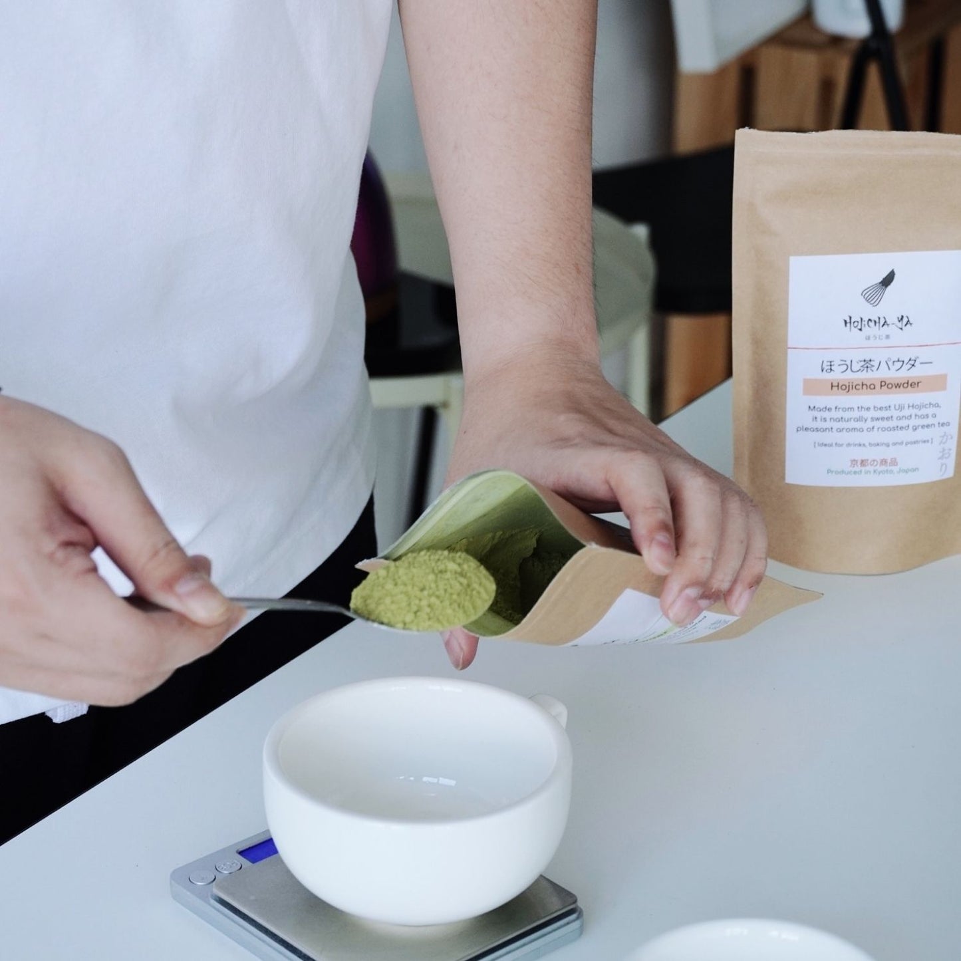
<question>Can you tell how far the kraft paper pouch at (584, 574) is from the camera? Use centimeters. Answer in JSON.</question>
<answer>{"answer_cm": 82.9}</answer>
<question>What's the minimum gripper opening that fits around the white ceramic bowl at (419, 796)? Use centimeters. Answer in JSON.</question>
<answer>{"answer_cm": 11.2}</answer>
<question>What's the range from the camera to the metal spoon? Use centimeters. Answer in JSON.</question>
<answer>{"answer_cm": 80.1}</answer>
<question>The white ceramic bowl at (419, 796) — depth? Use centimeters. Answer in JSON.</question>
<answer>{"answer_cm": 83.1}</answer>
